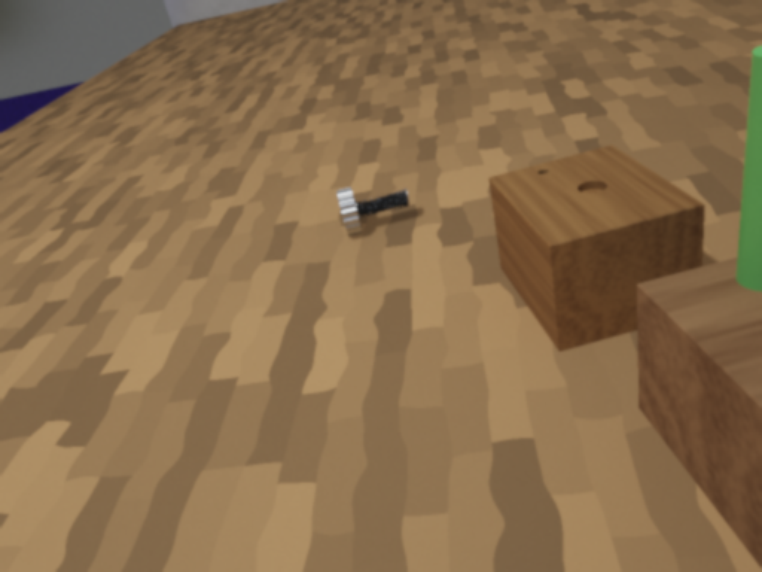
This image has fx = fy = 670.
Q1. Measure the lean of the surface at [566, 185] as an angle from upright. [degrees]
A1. 90

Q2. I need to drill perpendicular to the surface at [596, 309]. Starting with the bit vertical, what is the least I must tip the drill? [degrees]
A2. 90

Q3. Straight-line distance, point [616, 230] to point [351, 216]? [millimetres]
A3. 148

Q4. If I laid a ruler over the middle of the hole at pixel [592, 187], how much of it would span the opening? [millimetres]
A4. 10

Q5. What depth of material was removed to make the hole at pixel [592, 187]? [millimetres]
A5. 3

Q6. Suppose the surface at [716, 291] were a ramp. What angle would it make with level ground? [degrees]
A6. 0

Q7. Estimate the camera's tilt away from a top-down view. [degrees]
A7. 60

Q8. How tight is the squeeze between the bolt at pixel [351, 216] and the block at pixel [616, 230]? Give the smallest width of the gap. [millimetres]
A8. 70

